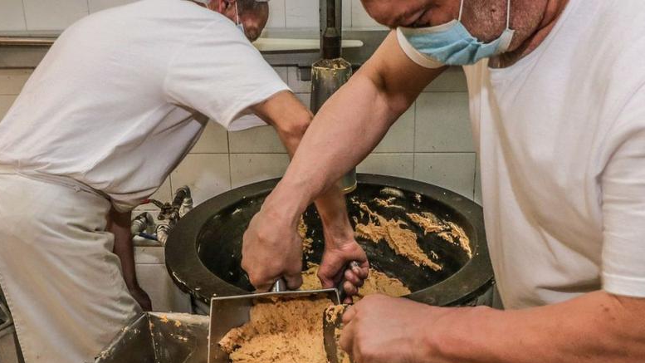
What's the 3D distance the cauldron rim at (432, 295) to the large round metal cauldron at (232, 216) in feet? Number only.
2
Tell me if the cauldron rim at (432, 295) is beyond 8.3 ft from the camera. Return a boolean.
false
At what distance from the camera does the spot at pixel (632, 170) appear in feet? Number only.
3
The spot at pixel (622, 51) or the large round metal cauldron at (232, 216), farther from camera?
large round metal cauldron at (232, 216)
Camera distance of the spot at pixel (43, 105) in feet? Number only.
6
